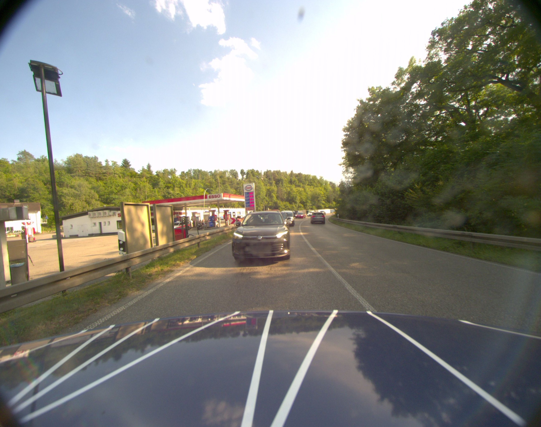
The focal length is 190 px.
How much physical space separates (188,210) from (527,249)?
47009mm

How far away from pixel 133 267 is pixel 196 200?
88.4 feet

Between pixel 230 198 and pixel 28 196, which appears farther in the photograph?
pixel 28 196

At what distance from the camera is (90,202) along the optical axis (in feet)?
212

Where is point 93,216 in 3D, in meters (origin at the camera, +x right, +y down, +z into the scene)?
(-30.24, 0.15, 32.33)

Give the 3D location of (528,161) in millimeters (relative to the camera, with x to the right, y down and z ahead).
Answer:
(9027, -1909, 6679)

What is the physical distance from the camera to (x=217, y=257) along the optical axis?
7481 mm

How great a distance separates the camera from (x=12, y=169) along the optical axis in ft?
236

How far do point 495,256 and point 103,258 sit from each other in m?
17.5

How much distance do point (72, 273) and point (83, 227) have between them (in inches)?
1390

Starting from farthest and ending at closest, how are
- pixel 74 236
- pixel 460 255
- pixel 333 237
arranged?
pixel 74 236, pixel 333 237, pixel 460 255

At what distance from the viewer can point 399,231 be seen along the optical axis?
10.0 m

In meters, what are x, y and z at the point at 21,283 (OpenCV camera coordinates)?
(-7.28, 1.98, 5.52)

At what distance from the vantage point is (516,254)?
550 cm

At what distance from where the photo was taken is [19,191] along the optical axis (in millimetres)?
63493

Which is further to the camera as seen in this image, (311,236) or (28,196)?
(28,196)

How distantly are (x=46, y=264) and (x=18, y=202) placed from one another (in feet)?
240

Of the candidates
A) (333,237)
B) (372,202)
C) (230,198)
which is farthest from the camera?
(230,198)

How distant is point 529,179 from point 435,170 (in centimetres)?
997

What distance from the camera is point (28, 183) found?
66410mm

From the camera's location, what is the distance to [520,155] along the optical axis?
259 inches

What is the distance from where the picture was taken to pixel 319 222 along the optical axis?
23.2 m
